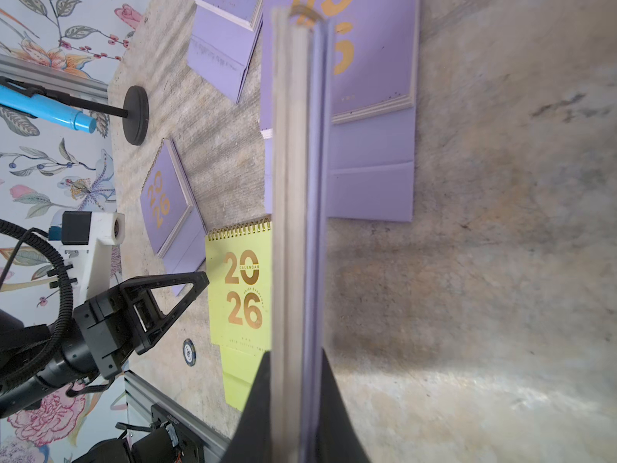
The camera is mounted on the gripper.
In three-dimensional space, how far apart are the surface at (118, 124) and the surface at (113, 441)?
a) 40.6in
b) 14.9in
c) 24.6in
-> c
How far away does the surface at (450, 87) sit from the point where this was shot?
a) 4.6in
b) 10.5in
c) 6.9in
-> c
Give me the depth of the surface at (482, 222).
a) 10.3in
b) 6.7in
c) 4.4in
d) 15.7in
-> b
